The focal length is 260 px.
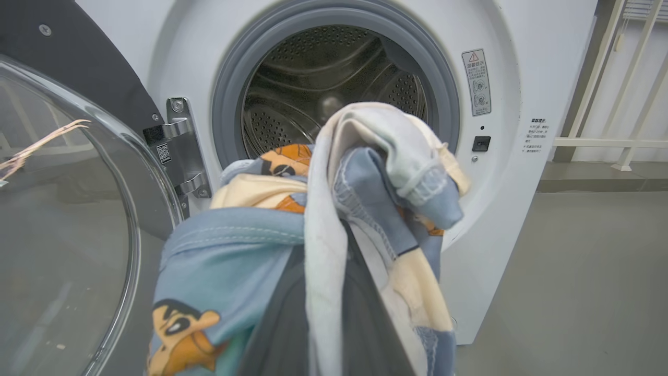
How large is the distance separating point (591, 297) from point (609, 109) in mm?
1056

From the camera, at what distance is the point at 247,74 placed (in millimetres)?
295

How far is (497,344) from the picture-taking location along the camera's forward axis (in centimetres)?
54.1

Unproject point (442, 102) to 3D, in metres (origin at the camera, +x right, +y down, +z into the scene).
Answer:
(0.137, -0.100, 0.315)

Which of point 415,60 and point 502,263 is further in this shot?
point 502,263

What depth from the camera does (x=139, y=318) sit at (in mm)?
240

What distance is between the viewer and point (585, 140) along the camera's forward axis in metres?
1.212

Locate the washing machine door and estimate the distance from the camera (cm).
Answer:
(62, 209), 18.6 cm

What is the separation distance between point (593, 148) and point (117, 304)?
74.77 inches

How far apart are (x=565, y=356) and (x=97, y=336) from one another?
2.607 feet

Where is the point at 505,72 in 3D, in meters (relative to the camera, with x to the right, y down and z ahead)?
(0.208, -0.131, 0.297)

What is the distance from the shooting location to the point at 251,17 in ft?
0.878

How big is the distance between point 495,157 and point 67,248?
0.468 metres

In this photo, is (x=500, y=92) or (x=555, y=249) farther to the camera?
(x=555, y=249)

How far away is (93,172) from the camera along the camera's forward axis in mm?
201

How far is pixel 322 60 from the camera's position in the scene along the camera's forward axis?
315 millimetres

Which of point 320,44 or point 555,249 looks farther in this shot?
point 555,249

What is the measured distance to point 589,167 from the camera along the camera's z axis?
1.265 meters
